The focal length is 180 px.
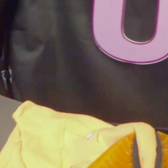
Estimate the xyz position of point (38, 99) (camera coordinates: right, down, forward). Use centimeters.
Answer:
(-19.8, 7.8, 76.3)

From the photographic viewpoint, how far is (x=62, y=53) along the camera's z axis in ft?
2.101

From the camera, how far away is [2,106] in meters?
0.425

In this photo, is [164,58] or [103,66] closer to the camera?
[164,58]

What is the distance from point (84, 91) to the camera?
66.8 centimetres

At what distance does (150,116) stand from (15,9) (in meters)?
0.673

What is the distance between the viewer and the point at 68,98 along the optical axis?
71.0 centimetres

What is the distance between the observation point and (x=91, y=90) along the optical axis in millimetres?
652

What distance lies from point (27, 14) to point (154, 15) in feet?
1.503

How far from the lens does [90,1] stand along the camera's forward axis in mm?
515

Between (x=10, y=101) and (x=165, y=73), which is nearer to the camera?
(x=10, y=101)

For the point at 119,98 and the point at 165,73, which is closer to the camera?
the point at 165,73

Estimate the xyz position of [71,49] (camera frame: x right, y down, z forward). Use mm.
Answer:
(-45, -132, 619)

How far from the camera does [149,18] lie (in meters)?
0.448

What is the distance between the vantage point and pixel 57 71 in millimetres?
676

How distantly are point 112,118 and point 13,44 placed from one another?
503mm

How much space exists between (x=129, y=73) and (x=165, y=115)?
0.683ft
